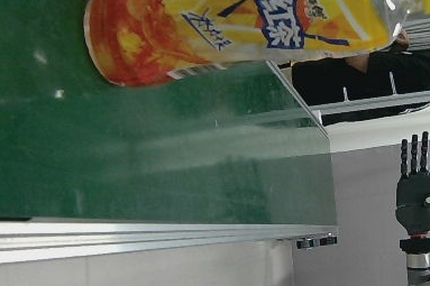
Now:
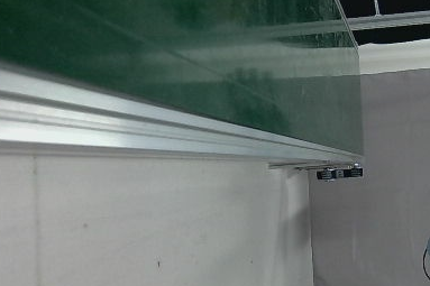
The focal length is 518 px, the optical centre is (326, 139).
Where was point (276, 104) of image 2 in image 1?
[250, 204]
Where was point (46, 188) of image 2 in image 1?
[93, 268]
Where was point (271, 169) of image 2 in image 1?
[256, 242]
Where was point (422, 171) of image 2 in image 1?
[393, 235]
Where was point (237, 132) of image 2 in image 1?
[224, 229]
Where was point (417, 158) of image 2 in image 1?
[387, 224]
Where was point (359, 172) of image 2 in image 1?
[334, 240]
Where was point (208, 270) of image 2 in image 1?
out of view
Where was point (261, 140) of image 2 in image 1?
[239, 230]
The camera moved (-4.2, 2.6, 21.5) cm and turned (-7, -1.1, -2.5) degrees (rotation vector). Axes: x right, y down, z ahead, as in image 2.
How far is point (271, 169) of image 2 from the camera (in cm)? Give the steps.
In image 1: (256, 242)
Lens distortion: small
Corrected for the turn = (256, 242) rotated by (7, 1.1, 2.5) degrees = (264, 174)
Parallax in x = 264 − 271 = -7 px, too small to triangulate
Depth ≈ 116.4 cm
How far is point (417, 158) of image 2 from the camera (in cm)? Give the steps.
In image 1: (387, 224)
Lens distortion: small
Corrected for the turn = (387, 224) rotated by (7, 1.1, 2.5) degrees = (394, 163)
Parallax in x = 394 − 417 = -23 px
Pixels from centre = 394 − 326 = 68 px
Depth = (focal length × move right − pixels from centre × move ahead) / parallax = (518 × (-4.2) − 68 × 21.5) / (-23) = (-2175.6 − 1462) / (-23) = -3637.6 / (-23) = 158.2 cm
